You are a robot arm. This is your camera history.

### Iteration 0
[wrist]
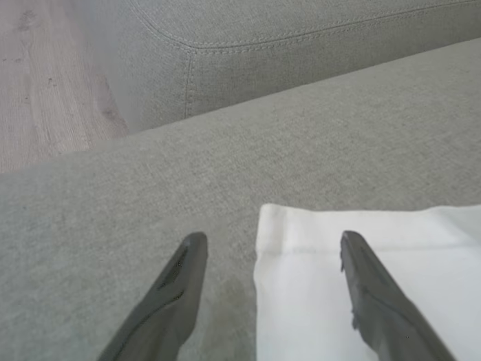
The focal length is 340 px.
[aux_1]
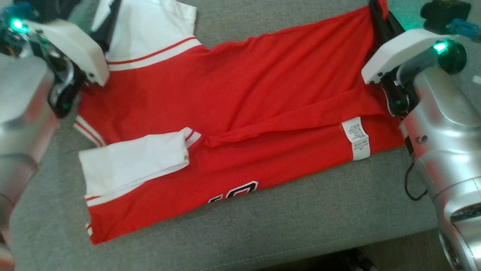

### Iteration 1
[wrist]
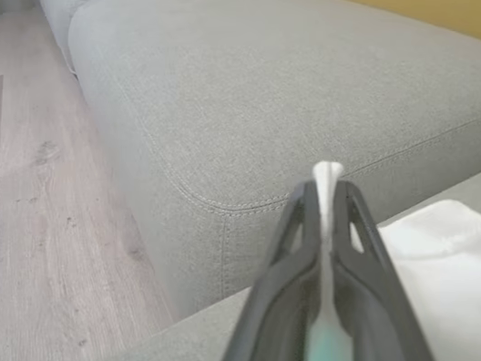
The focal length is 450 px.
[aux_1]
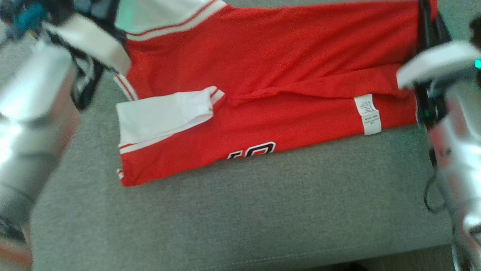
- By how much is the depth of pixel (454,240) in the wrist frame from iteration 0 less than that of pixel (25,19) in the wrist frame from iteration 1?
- 2648 mm.
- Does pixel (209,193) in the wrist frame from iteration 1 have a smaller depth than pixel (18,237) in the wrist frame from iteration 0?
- No.
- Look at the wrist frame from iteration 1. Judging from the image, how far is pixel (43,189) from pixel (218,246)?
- 847 mm.
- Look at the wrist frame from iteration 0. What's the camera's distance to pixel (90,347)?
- 106 mm.
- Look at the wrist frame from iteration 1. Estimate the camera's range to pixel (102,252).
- 920 mm.
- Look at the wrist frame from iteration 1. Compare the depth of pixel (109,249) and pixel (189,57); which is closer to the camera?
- Pixel (189,57).
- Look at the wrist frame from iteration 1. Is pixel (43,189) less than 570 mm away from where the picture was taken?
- No.
